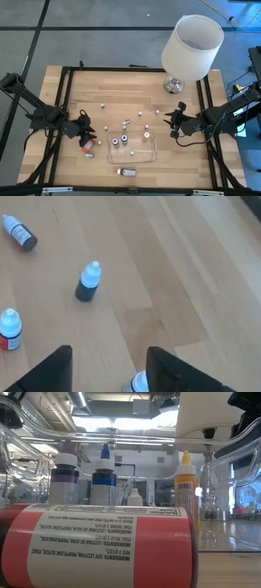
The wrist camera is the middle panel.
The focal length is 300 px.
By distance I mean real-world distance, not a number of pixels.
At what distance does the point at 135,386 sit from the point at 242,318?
0.589 ft

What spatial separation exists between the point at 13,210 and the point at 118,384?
0.231 meters

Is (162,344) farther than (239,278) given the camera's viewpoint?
No

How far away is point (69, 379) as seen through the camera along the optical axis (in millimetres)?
85

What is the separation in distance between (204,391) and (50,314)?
0.721 feet

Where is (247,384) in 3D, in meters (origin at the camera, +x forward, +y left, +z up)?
(0.305, -0.113, -0.089)

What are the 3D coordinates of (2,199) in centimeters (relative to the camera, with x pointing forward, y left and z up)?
(34.2, 15.2, 11.3)

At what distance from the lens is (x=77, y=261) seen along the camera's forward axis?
1.062ft

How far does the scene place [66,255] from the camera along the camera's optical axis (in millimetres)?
323

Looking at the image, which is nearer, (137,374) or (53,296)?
(137,374)

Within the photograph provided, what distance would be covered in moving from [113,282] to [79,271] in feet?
0.129

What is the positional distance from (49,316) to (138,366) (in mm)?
95

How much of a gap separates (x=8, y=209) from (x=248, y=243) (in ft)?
1.072

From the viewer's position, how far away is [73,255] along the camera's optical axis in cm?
32.7

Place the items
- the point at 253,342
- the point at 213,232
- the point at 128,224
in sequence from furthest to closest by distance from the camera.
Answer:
the point at 213,232, the point at 128,224, the point at 253,342

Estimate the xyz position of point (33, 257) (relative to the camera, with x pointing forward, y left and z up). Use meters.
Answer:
(0.306, 0.103, 0.038)

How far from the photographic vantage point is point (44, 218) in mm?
346

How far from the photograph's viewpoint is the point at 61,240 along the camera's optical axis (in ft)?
1.095

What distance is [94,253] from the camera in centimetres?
34.0

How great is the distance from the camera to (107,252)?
1.141 ft

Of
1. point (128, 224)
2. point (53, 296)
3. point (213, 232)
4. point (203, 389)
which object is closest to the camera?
point (203, 389)

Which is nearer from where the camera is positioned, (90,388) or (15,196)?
(90,388)

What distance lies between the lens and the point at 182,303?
0.340 metres
